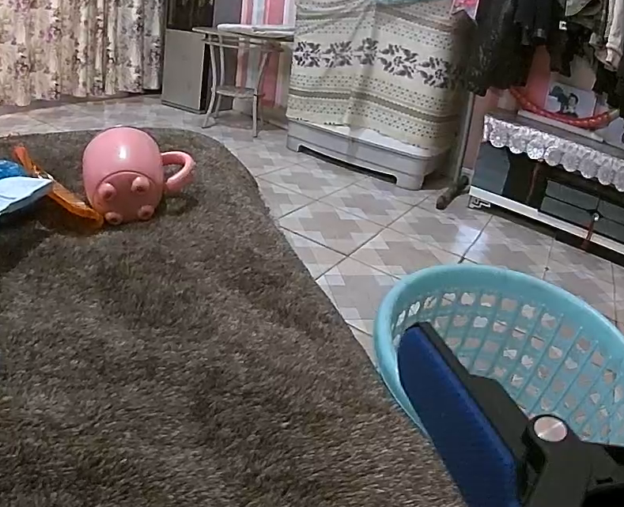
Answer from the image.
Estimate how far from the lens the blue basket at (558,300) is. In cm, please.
Looks like 43.2 cm.
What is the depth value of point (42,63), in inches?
I'd estimate 91.4 in.
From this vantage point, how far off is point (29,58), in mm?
2241 mm.
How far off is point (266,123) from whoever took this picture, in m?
Close to 2.728 m.
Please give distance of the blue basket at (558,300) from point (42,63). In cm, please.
Looks like 282.0 cm.
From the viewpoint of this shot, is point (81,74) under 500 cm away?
Yes.
